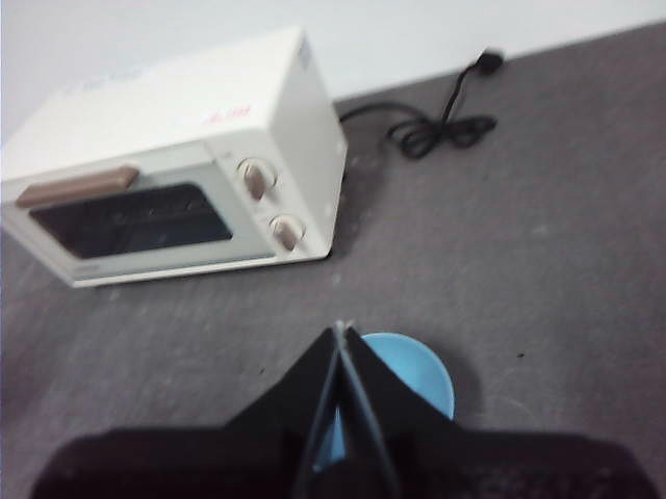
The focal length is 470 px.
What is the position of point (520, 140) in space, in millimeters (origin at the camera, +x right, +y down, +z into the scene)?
(228, -136, 599)

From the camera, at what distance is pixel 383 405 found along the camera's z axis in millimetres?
86

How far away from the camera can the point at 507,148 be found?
0.597 meters

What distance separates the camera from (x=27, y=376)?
0.569m

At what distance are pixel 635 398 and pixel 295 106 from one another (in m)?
0.390

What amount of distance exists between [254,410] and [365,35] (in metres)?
0.753

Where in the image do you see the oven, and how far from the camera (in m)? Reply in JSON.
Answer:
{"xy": [168, 167], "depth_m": 0.448}

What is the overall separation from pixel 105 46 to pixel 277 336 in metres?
0.605

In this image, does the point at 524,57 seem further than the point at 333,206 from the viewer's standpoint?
Yes

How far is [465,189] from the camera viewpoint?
0.570 m

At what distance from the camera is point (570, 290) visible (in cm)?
43.7

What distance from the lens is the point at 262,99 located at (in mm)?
430

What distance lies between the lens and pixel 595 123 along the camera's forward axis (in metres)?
0.578

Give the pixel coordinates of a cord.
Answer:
[437, 125]

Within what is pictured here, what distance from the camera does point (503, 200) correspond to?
53.9cm

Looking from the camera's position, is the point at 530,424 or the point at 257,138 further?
the point at 257,138

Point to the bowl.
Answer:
(411, 379)

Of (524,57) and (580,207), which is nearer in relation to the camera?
(580,207)

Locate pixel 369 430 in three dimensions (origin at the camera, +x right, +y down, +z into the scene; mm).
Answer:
(5, 32, 83)

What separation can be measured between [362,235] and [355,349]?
0.458 metres
